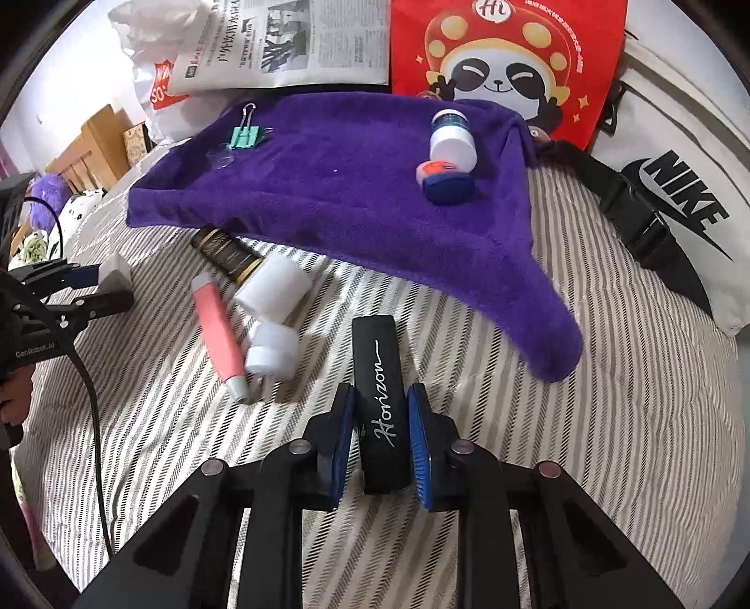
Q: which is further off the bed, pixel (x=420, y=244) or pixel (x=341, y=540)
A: Pixel (x=420, y=244)
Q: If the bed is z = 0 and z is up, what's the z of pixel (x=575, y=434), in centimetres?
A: Approximately 0.0 cm
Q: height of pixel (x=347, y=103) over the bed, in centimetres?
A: Approximately 2.9 cm
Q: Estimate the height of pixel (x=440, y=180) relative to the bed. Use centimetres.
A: Approximately 2.4 cm
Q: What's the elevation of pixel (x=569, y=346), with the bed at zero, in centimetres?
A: Approximately 2.0 cm
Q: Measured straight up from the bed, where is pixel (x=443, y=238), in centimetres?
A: Approximately 3.6 cm
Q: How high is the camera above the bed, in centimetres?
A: Approximately 12.8 cm
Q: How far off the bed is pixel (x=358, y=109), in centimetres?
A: Approximately 2.3 cm
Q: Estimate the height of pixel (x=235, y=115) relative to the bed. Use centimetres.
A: Approximately 3.5 cm
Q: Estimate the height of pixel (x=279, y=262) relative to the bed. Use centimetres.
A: Approximately 2.7 cm
